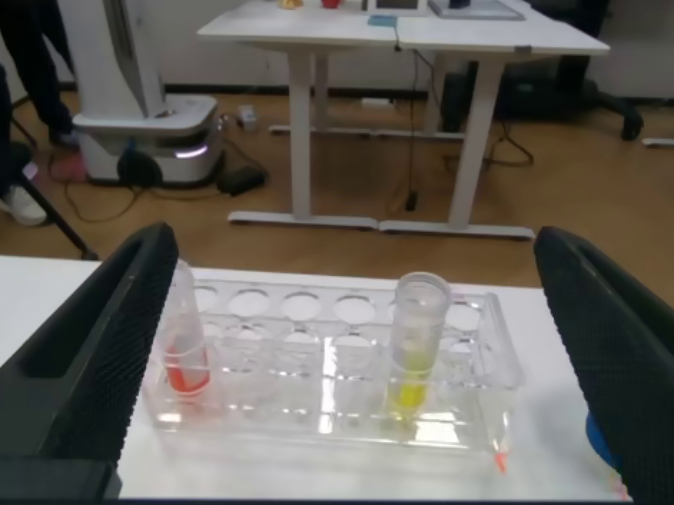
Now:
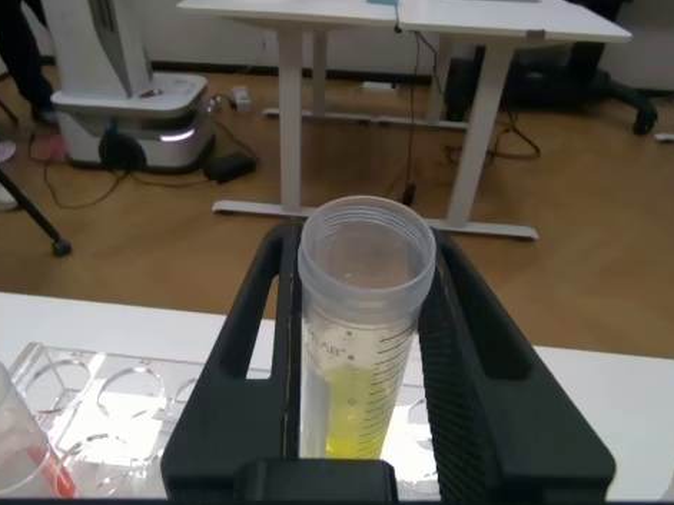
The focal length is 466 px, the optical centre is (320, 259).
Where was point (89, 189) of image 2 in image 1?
[109, 204]
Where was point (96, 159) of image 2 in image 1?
[115, 176]
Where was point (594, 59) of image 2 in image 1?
[581, 70]
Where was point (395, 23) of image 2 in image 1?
[395, 43]
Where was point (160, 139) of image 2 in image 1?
[176, 156]
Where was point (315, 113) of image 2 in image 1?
[318, 129]
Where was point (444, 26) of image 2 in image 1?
[440, 45]
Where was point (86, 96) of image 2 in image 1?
[106, 118]
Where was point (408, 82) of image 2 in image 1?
[405, 97]
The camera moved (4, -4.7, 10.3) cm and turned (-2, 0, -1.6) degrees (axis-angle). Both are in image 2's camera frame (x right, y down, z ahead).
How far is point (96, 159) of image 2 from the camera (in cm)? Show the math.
In image 1: (115, 176)
Lens distortion: small
Without the rotation = (115, 176) rotated by (2, 0, 1.6) degrees = (116, 153)
Shift in x = 116 − 96 = 20 px
Pixels from centre = 116 − 320 = -204 px
Depth = (focal length × move right − pixels from centre × move ahead) / shift = (466 × 4 − (-204) × 10.3) / 20 = (1864 − (-2101.2)) / 20 = 3965.2 / 20 = 198.3 cm
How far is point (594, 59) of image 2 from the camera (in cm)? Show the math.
In image 1: (581, 70)
Lens distortion: small
Without the rotation = (581, 70) rotated by (2, 0, 1.6) degrees = (590, 58)
Shift in x = 590 − 594 = -4 px, too small to triangulate
Depth by eye ≈ 256.1 cm
